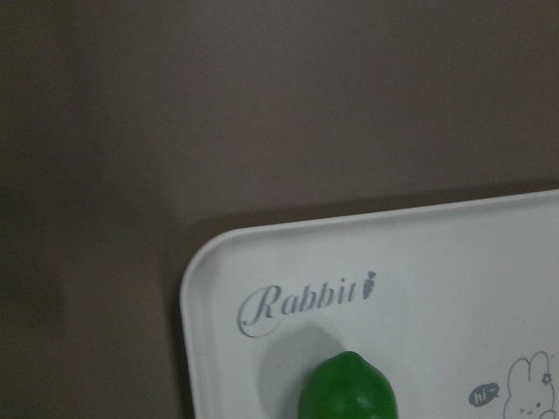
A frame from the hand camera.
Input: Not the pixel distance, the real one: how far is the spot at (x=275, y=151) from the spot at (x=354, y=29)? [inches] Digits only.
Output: 3.3
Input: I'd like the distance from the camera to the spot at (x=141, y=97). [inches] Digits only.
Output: 7.6
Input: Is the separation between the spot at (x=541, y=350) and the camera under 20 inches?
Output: Yes.
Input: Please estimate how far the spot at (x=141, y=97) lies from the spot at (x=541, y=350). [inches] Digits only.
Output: 12.9
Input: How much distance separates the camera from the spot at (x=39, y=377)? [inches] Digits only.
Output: 7.5
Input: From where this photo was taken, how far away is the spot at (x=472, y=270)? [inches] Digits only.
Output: 10.8
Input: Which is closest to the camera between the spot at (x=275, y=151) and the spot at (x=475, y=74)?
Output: spot at (x=275, y=151)
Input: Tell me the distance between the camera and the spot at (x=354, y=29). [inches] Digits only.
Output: 9.0
